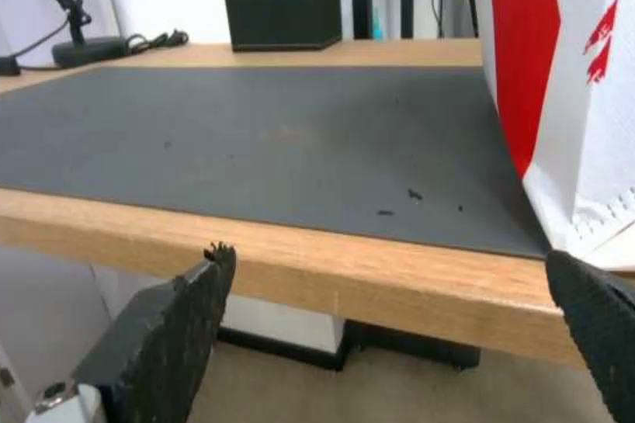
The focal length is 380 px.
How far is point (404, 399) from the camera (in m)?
1.27
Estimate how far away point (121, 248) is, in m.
0.28
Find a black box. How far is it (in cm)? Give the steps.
Pixel: (272, 14)
Endpoints: (227, 16), (340, 14)
Size in pixels = √((340 - 227)² + (16 - 14)²) = 113 px
Actual size ≈ 23.0 cm
Depth = focal length · actual size / size in pixels = 380 · 23.0 / 113 = 77.3 cm
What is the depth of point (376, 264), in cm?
21.5
